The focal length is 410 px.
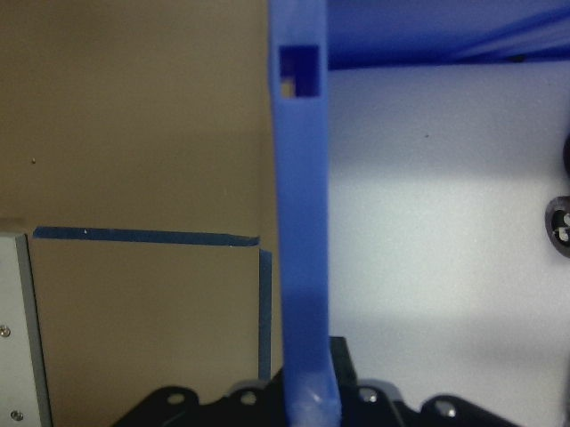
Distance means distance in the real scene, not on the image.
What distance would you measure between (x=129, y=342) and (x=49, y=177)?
14.8 cm

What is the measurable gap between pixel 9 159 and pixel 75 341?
15.7 cm

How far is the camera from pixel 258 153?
308 millimetres

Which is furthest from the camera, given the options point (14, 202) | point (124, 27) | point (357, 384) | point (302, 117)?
point (14, 202)

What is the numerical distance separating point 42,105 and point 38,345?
20.0cm

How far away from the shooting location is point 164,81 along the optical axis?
0.980 ft

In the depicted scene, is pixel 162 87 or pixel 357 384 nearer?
pixel 357 384

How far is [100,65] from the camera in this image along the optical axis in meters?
0.297

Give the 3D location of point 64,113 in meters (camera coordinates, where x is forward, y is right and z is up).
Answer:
(0.306, -0.167, 0.074)

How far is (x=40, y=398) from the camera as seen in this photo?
0.357 meters

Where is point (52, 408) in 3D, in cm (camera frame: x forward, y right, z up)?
(36.3, -20.9, -17.4)

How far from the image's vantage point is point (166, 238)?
32.5 centimetres

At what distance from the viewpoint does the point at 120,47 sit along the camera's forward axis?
0.294 metres

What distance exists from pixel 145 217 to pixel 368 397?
0.253 metres

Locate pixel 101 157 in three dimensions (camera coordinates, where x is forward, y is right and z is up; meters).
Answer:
(0.312, -0.142, 0.042)

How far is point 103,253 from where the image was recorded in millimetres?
329

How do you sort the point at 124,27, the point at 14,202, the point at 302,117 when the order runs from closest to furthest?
1. the point at 302,117
2. the point at 124,27
3. the point at 14,202

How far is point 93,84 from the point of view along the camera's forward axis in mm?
300

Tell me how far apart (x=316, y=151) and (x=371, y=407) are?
69 millimetres

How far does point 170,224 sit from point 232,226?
4.9 cm

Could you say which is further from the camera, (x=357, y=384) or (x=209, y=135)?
(x=209, y=135)

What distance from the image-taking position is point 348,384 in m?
0.120

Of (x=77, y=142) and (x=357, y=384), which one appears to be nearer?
(x=357, y=384)
